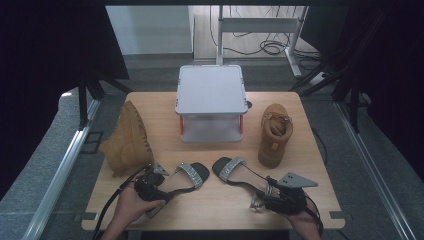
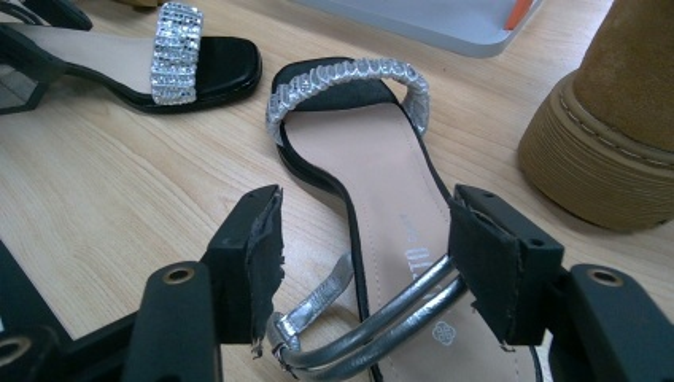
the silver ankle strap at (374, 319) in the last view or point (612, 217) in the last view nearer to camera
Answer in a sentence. I'd say the silver ankle strap at (374, 319) in the last view.
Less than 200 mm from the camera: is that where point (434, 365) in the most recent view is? Yes
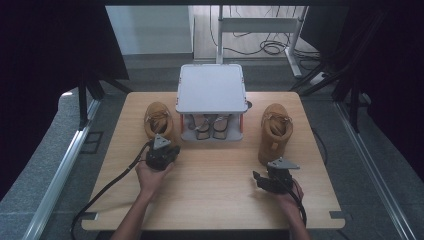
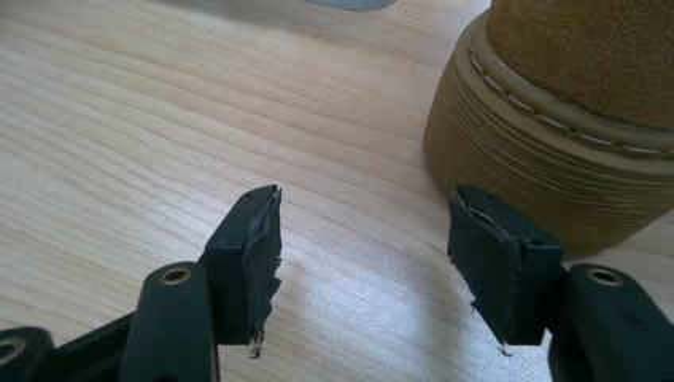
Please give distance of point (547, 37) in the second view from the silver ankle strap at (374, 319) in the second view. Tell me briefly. Just about 299 mm.
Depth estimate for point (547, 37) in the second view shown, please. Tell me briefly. 287 mm or so.
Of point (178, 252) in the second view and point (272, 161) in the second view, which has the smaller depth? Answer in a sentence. Point (178, 252) in the second view is closer to the camera.
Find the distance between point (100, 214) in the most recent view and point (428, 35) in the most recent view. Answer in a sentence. That's roughly 178 mm.
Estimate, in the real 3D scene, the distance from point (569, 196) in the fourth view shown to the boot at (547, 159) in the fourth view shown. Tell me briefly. Best guess: 13 mm.
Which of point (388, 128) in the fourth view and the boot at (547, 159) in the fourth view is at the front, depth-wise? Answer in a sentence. It's the boot at (547, 159) in the fourth view.
